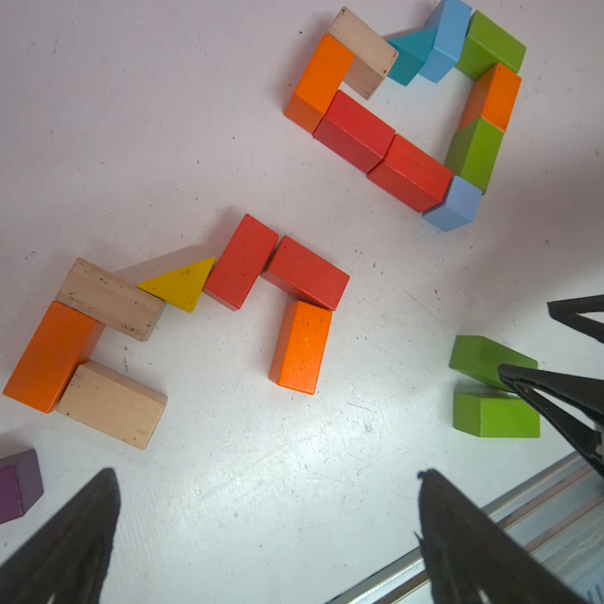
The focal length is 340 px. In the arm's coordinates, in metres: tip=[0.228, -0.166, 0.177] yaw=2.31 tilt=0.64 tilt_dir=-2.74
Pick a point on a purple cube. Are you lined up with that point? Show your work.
Purple cube: at (1, 489)
Spot straight below the gripper: (211, 399)
Offset right in the image ≈ -0.123 m
Offset up in the image ≈ -0.040 m
Image right, in the arm's axes = (cos(yaw), sin(yaw)) = (cos(2.31), sin(2.31)) = (-0.674, 0.739)
Image up, in the arm's axes = (-sin(yaw), cos(yaw)) = (-0.739, -0.674)
Move = offset right × image right + offset up × image up = -0.123 × (-0.674, 0.739) + (-0.040) × (-0.739, -0.674) = (0.112, -0.064) m
Target = tip + move = (0.228, -0.166) + (0.112, -0.064) = (0.340, -0.230) m
Distance to move = √(0.112² + (-0.064)²) = 0.129 m
Lined up (within 0.02 m)? 0.129 ≥ 0.02, so no
